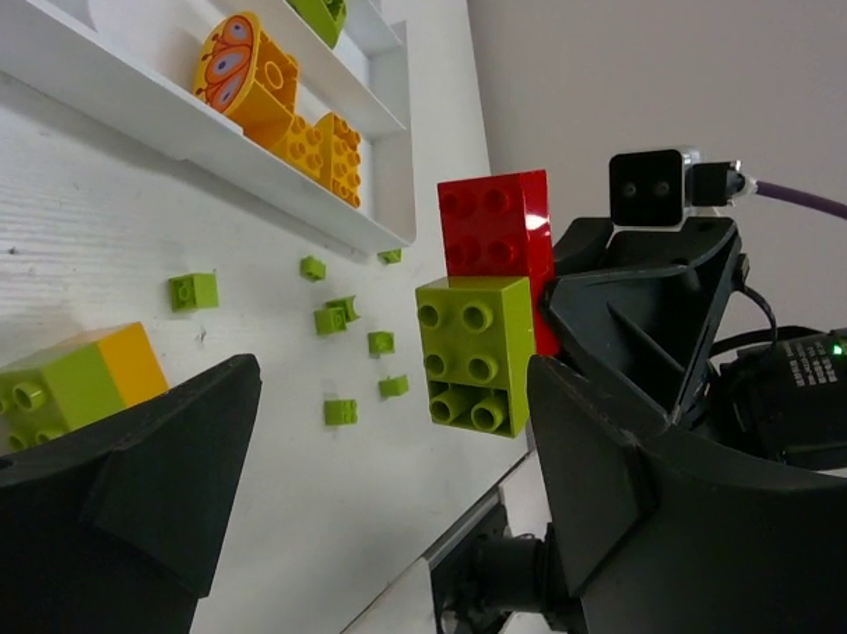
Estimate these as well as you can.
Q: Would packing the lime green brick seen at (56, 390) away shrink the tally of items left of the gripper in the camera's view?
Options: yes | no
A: yes
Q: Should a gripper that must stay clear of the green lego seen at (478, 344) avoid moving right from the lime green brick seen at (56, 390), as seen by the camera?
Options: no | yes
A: yes
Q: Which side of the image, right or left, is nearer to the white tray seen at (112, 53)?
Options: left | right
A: left
